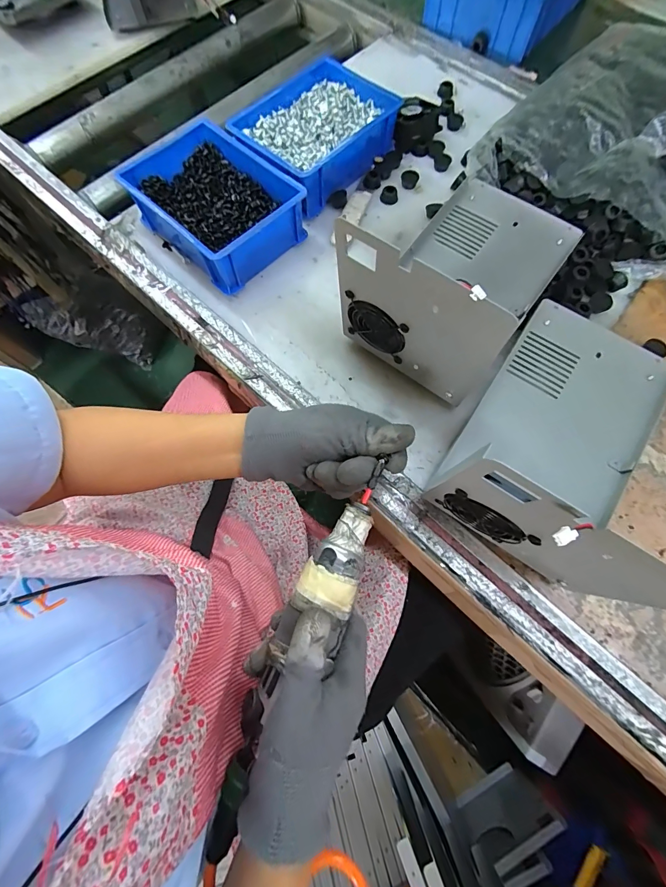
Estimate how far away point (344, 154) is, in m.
0.465
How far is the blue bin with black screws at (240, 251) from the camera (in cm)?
45.9
